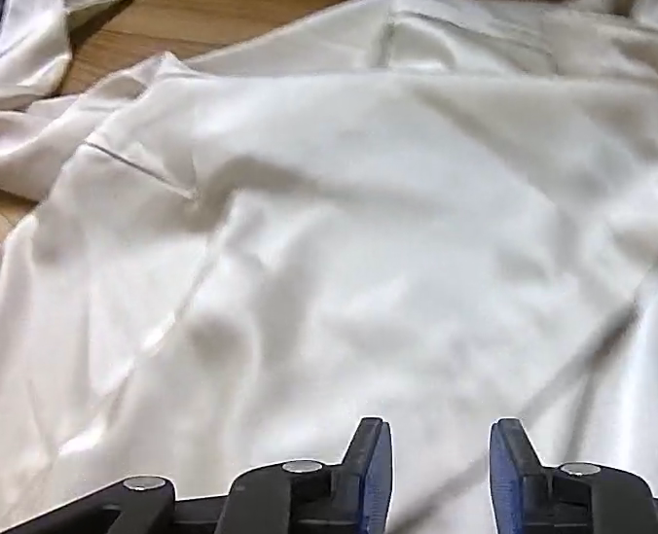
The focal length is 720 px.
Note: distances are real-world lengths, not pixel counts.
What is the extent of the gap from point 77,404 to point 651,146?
25.8 centimetres

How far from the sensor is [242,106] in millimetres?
336

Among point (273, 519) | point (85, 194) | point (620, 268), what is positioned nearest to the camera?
point (273, 519)

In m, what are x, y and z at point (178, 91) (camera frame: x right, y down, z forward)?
(-0.078, -0.087, 0.353)

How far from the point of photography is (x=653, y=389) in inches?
8.57

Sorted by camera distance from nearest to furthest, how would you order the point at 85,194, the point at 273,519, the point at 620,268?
the point at 273,519
the point at 620,268
the point at 85,194

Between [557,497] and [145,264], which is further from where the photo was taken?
[145,264]

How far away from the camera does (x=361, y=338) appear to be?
0.265m

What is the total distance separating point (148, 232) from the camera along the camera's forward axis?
12.88 inches

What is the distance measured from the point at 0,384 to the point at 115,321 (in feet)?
0.209

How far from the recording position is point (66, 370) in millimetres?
292

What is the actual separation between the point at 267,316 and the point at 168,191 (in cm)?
9.2

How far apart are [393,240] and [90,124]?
18.7cm

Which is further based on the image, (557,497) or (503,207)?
(503,207)

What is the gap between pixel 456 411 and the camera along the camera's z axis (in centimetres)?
24.1

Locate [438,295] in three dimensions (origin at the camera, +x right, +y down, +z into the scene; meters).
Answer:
(0.041, 0.011, 0.268)

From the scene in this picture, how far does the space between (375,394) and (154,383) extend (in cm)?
8.5

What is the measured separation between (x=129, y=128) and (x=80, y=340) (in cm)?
11.3

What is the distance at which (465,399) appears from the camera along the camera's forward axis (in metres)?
0.243

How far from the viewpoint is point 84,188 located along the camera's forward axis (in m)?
0.346

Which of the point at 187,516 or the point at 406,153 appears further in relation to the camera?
the point at 406,153

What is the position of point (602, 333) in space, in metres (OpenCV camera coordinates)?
(0.094, 0.023, 0.238)

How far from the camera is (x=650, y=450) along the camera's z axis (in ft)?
0.679
